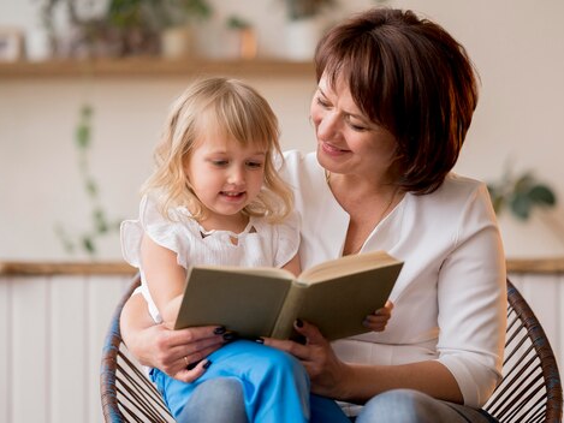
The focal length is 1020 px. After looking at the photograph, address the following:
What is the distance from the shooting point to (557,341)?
9.37ft

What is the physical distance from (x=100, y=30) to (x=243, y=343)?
2.25 m

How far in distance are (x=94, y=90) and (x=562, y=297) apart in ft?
5.75

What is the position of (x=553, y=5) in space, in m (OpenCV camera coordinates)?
(0.96, -0.73, 3.58)

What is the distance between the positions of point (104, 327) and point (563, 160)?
1716 millimetres

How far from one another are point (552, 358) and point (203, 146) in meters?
0.74

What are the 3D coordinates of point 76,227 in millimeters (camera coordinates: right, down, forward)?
(-723, 57, 3599)

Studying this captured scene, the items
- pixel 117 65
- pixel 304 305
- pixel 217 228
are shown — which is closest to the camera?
pixel 304 305

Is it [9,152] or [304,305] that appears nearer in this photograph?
[304,305]

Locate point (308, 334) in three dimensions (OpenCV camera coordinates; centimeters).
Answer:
(4, 18, 152)

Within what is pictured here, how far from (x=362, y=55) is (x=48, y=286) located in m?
1.46

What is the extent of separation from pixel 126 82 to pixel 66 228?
0.56 m

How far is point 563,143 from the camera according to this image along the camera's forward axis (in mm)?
3564

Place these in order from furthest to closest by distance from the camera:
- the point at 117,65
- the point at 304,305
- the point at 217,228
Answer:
1. the point at 117,65
2. the point at 217,228
3. the point at 304,305

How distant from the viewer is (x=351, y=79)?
1.72 meters

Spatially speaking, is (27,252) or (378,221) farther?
(27,252)

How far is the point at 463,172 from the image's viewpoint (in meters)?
3.59

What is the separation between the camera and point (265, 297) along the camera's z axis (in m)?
1.43

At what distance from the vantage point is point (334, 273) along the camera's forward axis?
1.42 meters

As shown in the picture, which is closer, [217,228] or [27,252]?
[217,228]

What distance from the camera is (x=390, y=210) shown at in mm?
1853

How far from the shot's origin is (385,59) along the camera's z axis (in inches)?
67.6

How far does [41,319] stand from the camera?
2860mm
